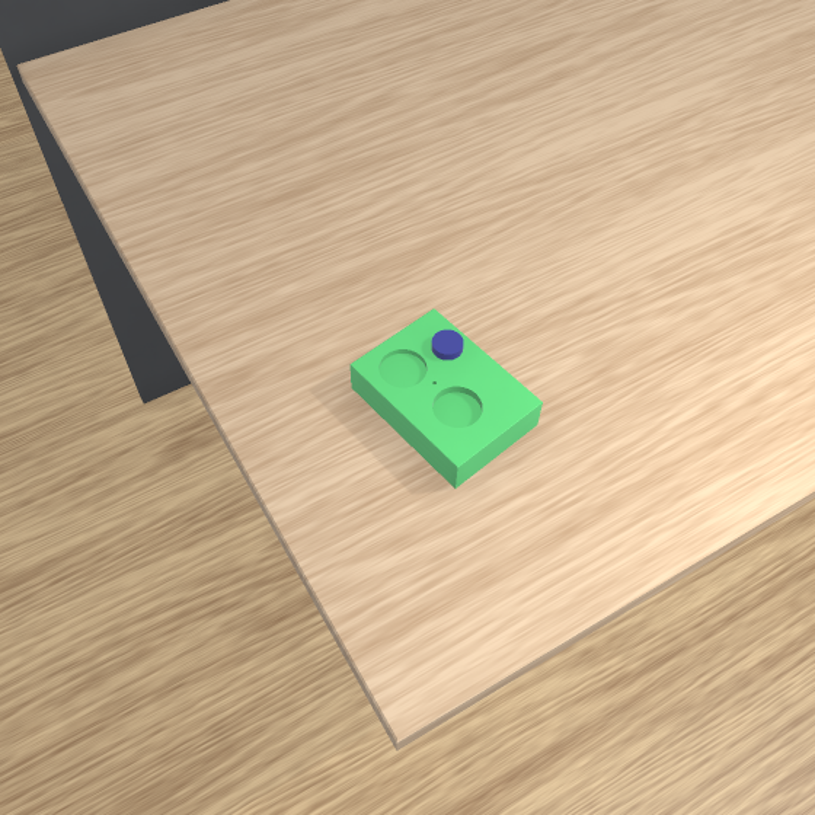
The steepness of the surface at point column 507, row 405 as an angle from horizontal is 0 degrees.
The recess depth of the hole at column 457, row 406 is 1.0 cm.
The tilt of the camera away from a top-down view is 35 degrees.
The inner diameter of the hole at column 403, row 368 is 4.9 cm.
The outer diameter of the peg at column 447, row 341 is 3.3 cm.
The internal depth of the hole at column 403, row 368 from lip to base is 0.7 cm.
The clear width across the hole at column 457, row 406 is 5.0 cm.
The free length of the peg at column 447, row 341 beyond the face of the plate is 1.0 cm.
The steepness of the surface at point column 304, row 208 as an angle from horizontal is 0 degrees.
